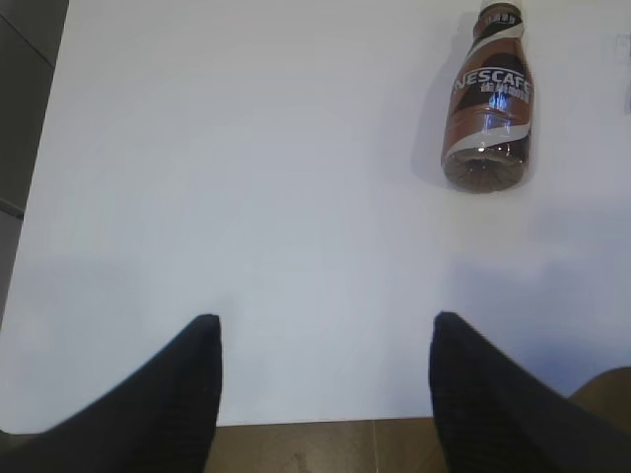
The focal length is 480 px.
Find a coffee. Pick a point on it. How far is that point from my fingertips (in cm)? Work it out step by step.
Where the fingertips would meet: pixel (325, 348), depth ~ 12.0 cm
Coffee: pixel (488, 98), depth ~ 33.0 cm
Ahead = object depth - fingertip depth = 33.0 - 12.0 = 21.0 cm
Right of the fingertips ~ 11.4 cm
Down from the fingertips ~ -11.4 cm
Total distance = sqrt(ahead**2 + right**2 + down**2) = sqrt(21.0**2 + 11.4**2 + (-11.4)**2) = 26.5 cm
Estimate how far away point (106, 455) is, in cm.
6.5
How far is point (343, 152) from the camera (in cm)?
39.9
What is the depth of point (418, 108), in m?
0.40
